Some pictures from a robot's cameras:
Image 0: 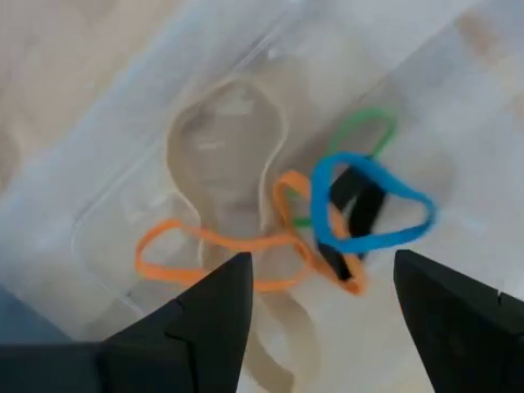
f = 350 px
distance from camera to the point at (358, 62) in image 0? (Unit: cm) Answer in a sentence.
Along the camera's viewing axis, the point at (358, 62) in image 0 is 15.2 cm out.
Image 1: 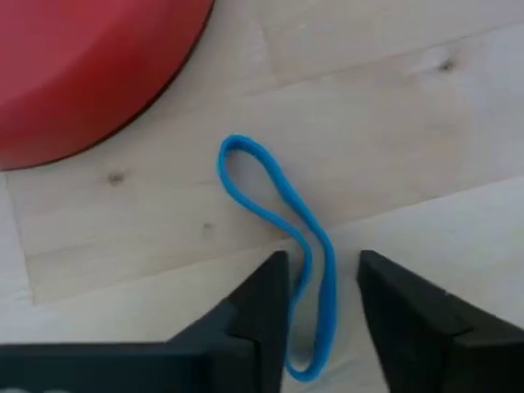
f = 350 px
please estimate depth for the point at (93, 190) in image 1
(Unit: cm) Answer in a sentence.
Relative to the camera, the point at (93, 190) in image 1 sits at a depth of 10.2 cm.
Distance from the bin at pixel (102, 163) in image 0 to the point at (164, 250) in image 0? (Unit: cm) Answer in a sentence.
The point at (164, 250) in image 0 and the bin at pixel (102, 163) in image 0 are 5.1 cm apart.
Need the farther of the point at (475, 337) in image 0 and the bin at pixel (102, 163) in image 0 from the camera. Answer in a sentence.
Seen from the camera, of the point at (475, 337) in image 0 and the bin at pixel (102, 163) in image 0 the further one is the bin at pixel (102, 163) in image 0.
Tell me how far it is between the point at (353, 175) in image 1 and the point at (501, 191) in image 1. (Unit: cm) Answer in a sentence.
The straight-line distance between the point at (353, 175) in image 1 and the point at (501, 191) in image 1 is 3.7 cm.
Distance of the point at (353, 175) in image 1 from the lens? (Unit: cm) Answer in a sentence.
Relative to the camera, the point at (353, 175) in image 1 sits at a depth of 9.2 cm.
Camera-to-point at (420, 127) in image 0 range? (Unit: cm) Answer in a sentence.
The point at (420, 127) in image 0 lies at roughly 16.0 cm from the camera.
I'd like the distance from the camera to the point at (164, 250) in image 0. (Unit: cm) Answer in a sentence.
The point at (164, 250) in image 0 is at a depth of 18.4 cm.
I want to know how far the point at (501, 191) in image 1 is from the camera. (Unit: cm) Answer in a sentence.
The point at (501, 191) in image 1 has a depth from the camera of 8.4 cm.
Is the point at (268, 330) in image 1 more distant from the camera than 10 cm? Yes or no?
No
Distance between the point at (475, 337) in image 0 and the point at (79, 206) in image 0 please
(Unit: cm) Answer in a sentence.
The segment joining the point at (475, 337) in image 0 and the point at (79, 206) in image 0 has a length of 17.2 cm.
